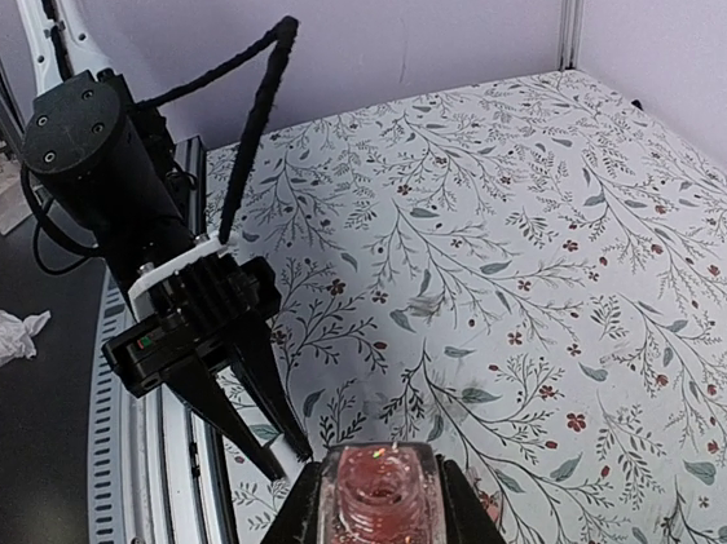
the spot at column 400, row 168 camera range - 0.557 m.
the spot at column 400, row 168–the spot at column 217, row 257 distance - 0.434 m.
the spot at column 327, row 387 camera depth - 0.364 m.
